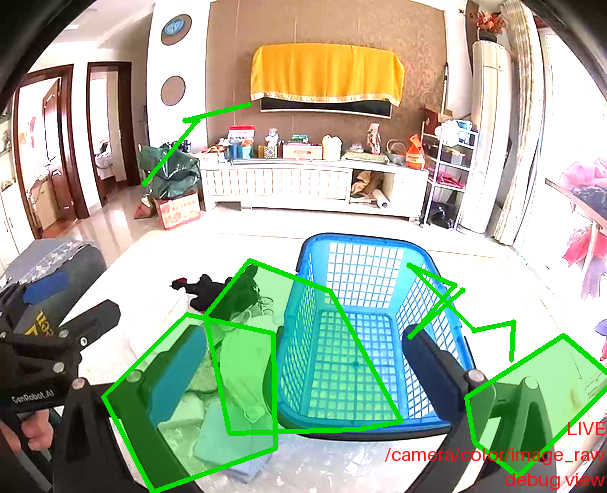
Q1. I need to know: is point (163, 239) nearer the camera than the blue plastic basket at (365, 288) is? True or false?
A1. false

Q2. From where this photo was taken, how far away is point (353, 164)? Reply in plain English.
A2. About 1.53 m from the camera.

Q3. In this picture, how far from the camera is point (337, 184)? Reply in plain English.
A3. About 1.64 m from the camera.

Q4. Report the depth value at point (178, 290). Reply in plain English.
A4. 0.33 m or so.

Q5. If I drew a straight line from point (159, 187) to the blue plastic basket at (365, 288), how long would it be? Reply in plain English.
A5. ~1.78 m

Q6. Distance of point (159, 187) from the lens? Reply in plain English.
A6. The camera is 1.50 m from point (159, 187).

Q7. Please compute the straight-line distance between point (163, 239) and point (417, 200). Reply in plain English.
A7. Looks like 1.73 m.

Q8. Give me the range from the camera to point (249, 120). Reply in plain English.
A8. Roughly 1.70 m.

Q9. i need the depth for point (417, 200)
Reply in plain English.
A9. Around 1.65 m.

